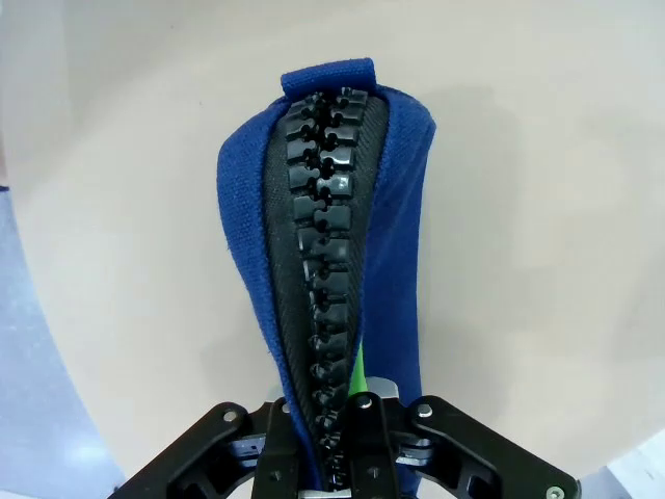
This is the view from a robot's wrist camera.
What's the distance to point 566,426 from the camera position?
22.7 centimetres

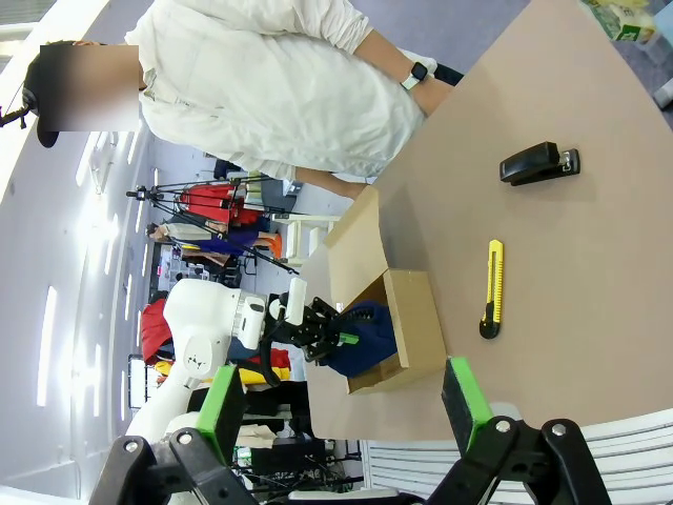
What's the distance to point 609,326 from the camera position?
35.9 centimetres

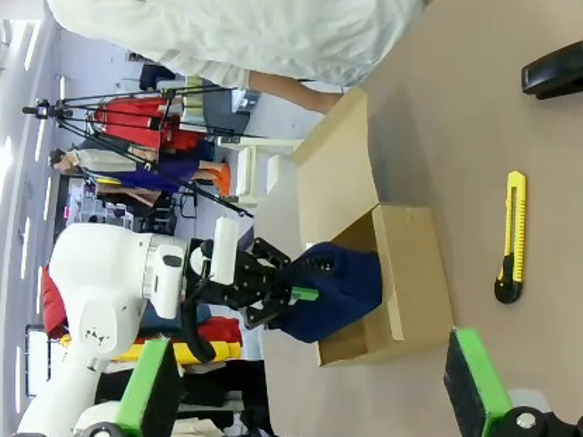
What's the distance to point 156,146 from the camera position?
385.5 centimetres

